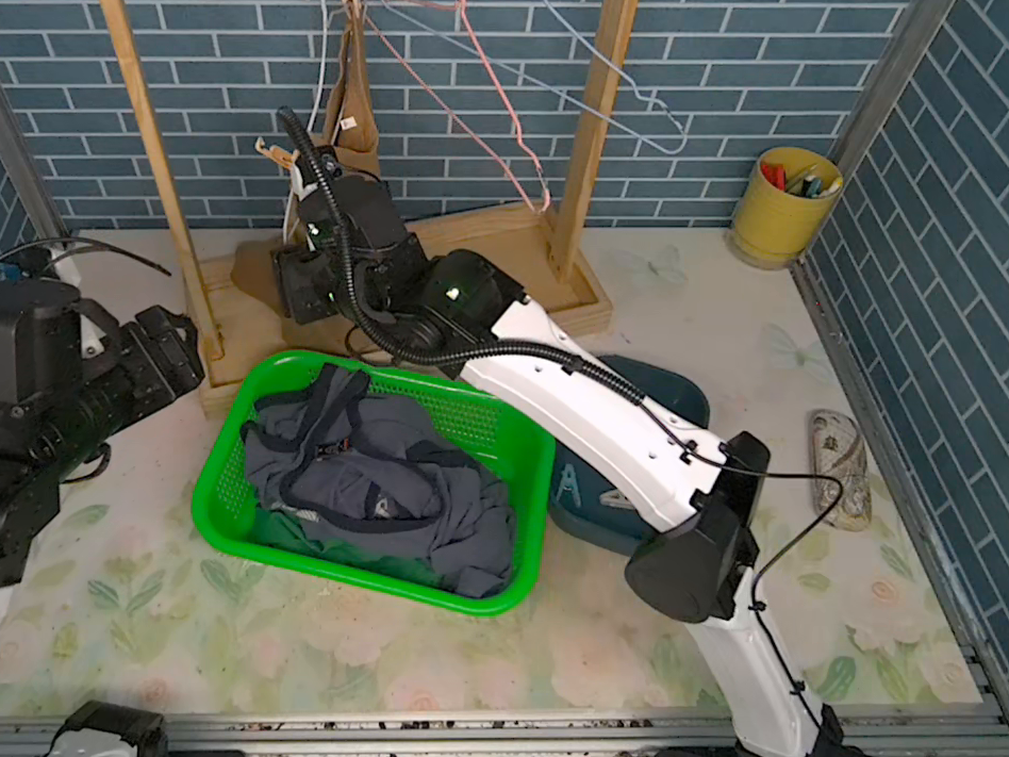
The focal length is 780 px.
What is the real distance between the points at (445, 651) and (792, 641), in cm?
37.8
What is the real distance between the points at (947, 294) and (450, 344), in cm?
75.6
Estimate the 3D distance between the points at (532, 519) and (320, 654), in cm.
26.9
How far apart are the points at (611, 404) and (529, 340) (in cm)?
7.0
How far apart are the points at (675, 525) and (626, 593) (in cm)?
9.1
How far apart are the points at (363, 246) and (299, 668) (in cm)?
51.2
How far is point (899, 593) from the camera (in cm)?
88.9
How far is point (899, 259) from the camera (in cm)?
104.6
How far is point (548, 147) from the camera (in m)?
1.149
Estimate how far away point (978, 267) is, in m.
0.897
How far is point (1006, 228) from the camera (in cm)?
85.8
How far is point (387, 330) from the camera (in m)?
0.558
